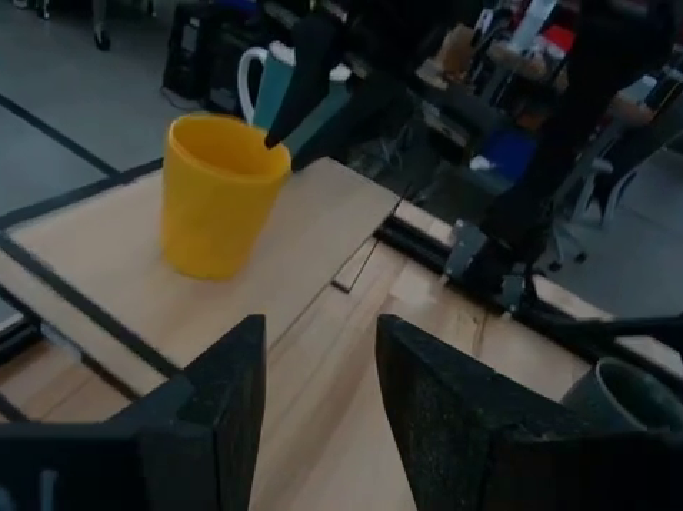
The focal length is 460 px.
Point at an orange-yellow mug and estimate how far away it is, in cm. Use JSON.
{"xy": [206, 184], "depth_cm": 28.9}
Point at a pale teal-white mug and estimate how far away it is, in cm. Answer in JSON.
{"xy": [279, 70], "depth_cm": 46.5}
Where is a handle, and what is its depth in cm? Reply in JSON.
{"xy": [257, 53], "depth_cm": 51.3}
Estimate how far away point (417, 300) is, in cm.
68.2
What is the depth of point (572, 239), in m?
3.14
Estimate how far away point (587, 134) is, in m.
0.55
